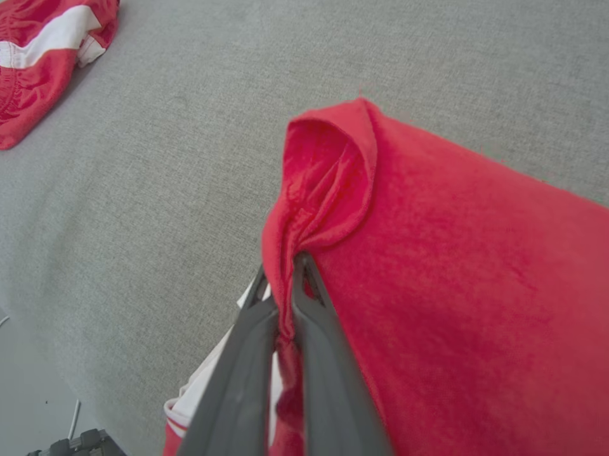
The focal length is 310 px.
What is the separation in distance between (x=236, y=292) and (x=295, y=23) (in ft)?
0.639

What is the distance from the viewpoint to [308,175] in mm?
132

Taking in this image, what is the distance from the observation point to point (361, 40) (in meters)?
0.204

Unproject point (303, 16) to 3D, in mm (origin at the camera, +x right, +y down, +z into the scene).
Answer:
(-1, -152, 233)

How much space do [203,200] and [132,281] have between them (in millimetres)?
70

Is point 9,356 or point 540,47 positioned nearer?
point 540,47

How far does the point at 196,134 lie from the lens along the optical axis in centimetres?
21.6

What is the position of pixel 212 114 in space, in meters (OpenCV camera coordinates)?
(-0.063, -0.078, 0.218)

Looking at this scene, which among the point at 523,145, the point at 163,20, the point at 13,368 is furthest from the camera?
the point at 13,368

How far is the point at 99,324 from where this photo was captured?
198 millimetres

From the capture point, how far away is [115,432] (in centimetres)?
18.3

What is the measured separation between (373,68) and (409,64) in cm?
2.0

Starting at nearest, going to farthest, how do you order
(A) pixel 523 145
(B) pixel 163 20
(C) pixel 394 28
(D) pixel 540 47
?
(A) pixel 523 145 → (D) pixel 540 47 → (C) pixel 394 28 → (B) pixel 163 20

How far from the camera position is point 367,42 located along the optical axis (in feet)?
0.662

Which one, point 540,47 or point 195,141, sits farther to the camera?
point 195,141

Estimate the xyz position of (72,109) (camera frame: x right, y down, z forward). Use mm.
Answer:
(-214, -109, 287)

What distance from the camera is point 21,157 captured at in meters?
0.295

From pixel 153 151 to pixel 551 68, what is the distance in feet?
0.794

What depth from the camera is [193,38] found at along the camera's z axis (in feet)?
0.869

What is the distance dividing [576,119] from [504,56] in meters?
0.052

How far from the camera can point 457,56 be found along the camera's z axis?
7.01 inches

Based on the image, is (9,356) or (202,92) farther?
(9,356)

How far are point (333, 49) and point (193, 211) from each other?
13.7cm
